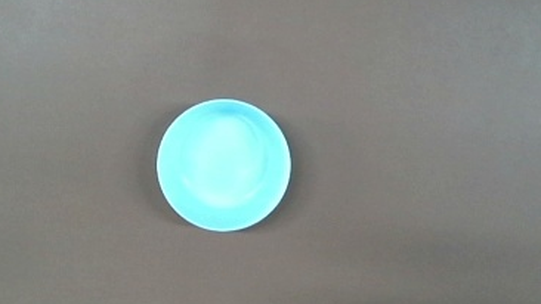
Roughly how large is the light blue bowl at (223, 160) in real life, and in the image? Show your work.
Actual size ≈ 12.2 cm
Edge pixels: (157, 165), (290, 165)
Size in pixels = 290 - 157 = 133 px
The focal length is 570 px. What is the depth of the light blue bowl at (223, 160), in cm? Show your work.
Distance = focal length × actual size / size in pixels = 570 × 12.2 / 133 = 52.3 cm
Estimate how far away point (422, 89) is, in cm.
54.5
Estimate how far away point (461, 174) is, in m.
0.552
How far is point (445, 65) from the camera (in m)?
0.543
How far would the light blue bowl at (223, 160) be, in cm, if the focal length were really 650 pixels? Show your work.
Distance = focal length × actual size / size in pixels = 650 × 12.2 / 133 = 59.6 cm
